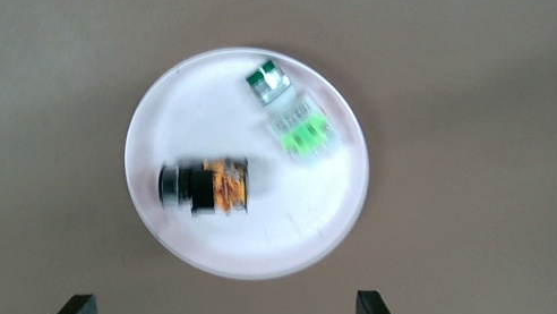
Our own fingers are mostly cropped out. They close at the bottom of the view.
How far forward, along the gripper's axis, is the orange switch near (206, 187) from the tips of the jaws, in centimetres? A rough figure will do. Digits only.
17
How distant is the pale pink plate near (259, 244) from the gripper fingertips, in centimetres? A rough figure will do. Digits only.
21
Is my end effector aligned on the orange switch near (206, 187) inside 1 centimeter?
No.
